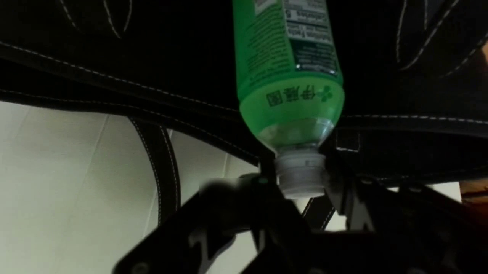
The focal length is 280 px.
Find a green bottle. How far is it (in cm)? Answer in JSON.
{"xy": [291, 87], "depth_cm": 14.4}
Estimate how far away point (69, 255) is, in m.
0.297
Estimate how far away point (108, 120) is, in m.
0.336
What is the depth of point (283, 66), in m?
0.144
